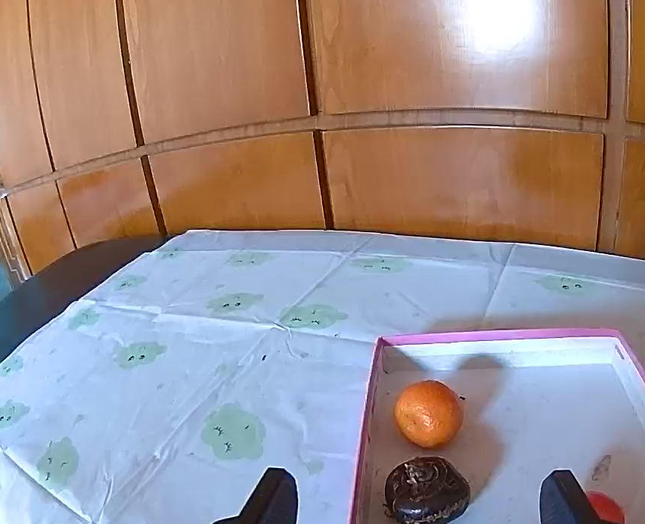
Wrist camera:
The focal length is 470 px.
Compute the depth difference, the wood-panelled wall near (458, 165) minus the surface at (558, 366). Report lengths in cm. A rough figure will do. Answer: ~25 centimetres
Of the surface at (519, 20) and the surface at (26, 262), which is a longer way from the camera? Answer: The surface at (26, 262)
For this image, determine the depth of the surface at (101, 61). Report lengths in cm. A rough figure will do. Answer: ~78 centimetres
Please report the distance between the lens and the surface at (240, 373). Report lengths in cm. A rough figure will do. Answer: ~38 centimetres
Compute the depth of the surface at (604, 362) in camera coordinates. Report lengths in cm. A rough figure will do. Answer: ~30 centimetres
